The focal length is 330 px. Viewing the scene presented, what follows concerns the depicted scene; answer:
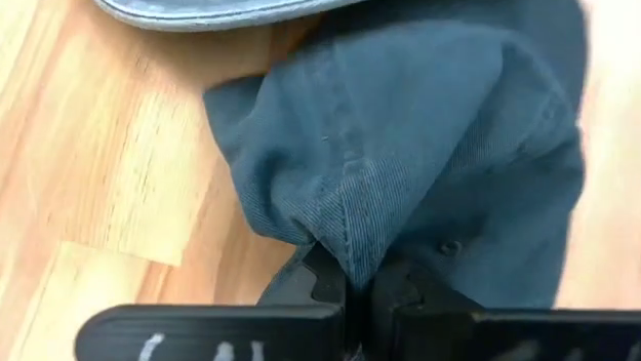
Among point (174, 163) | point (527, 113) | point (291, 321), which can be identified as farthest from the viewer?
point (174, 163)

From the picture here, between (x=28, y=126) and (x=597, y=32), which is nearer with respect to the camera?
(x=28, y=126)

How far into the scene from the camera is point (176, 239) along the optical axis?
0.138 metres

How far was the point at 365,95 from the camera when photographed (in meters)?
0.103

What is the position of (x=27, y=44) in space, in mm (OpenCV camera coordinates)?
(-109, -51, 124)

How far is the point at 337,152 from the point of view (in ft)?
0.313

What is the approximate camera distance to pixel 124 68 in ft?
0.438

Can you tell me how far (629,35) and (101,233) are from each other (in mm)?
349

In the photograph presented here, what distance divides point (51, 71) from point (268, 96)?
0.086m

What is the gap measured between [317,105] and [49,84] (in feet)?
0.343

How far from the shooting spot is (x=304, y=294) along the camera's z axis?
0.061 metres

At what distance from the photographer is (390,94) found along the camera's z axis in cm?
10.2

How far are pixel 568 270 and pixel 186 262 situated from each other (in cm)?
22.8

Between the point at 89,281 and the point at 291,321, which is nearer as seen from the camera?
the point at 291,321

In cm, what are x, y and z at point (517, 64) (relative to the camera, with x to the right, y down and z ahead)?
(7.1, -4.2, 11.8)

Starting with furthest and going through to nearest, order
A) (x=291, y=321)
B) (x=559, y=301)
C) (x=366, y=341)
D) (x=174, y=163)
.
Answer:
(x=559, y=301)
(x=174, y=163)
(x=366, y=341)
(x=291, y=321)

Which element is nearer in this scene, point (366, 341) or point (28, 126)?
point (366, 341)

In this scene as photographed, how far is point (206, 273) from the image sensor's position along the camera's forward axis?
14.1 cm

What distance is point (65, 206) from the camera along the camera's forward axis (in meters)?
0.126

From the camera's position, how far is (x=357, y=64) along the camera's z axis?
0.356ft

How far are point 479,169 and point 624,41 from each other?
0.223 meters

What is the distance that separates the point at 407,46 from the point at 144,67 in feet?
0.343

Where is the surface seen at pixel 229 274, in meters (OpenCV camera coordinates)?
(-0.040, 0.041, 0.144)
